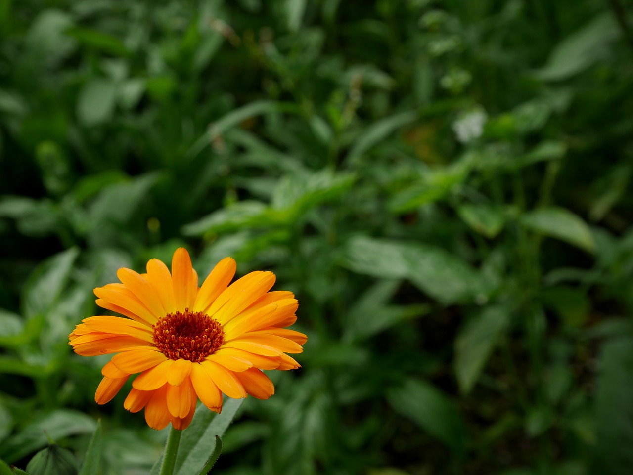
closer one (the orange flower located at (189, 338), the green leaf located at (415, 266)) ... orange flower
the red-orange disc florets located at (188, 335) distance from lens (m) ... 0.200
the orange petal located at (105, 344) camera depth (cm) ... 18.5
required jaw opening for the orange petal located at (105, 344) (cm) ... 0.5
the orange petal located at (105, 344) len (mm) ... 18
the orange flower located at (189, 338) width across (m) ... 0.055
